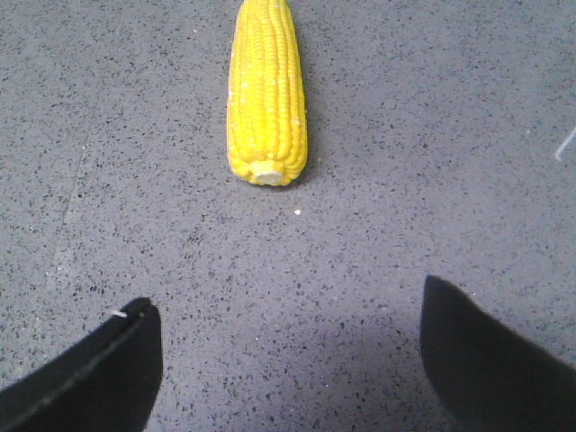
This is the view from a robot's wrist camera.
> what's the in-plane offset to the corn seen at (266,112) from the tool tip's line
(Unit: mm) Just the number. Use signs: + is right and down.
[-15, -30]
> How far forward of the tool tip is the corn seen at (266,112), along the tool axis? (Unit: mm) Just the number.
174
